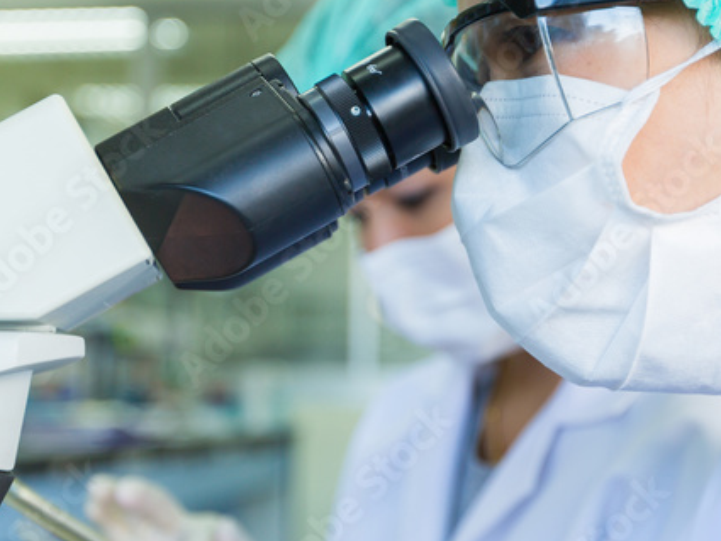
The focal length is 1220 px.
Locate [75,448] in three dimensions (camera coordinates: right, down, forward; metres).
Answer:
(-0.61, 0.38, 2.64)

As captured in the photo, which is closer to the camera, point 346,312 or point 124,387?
point 124,387

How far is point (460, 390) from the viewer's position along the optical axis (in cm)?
166

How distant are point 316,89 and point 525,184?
0.22 meters

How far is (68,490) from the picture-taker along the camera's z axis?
7.96 ft

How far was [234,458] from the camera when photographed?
147 inches

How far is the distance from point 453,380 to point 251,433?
237 cm

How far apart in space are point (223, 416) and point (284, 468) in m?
0.36

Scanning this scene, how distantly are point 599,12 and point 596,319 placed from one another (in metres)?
0.22

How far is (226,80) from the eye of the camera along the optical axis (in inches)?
28.6

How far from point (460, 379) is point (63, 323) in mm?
1014

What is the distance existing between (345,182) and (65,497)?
1.85m

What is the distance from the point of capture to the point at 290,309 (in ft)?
18.4

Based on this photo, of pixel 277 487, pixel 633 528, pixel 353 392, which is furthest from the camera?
pixel 353 392

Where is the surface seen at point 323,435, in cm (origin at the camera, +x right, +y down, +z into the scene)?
(-13, 57, 419)

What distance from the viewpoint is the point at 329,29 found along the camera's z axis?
62.6 inches

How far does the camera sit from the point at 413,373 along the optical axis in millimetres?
1860

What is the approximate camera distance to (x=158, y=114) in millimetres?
708

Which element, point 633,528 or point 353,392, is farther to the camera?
point 353,392

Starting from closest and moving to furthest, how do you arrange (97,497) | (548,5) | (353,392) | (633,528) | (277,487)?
1. (548,5)
2. (633,528)
3. (97,497)
4. (277,487)
5. (353,392)

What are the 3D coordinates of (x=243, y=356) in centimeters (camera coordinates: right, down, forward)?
(-56, 42, 586)

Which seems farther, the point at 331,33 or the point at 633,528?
the point at 331,33

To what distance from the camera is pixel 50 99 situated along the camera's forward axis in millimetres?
690
